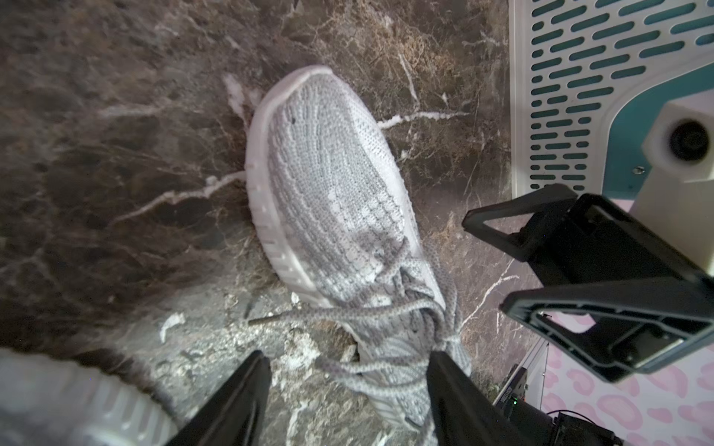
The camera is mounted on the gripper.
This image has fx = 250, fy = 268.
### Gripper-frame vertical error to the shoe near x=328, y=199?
4.4 cm up

